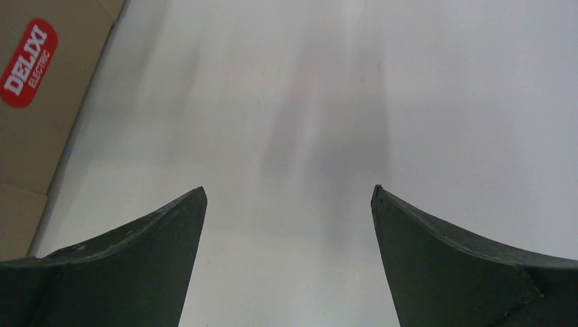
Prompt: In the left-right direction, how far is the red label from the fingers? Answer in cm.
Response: 20.3 cm left

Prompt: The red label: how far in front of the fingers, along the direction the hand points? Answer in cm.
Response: around 11.5 cm

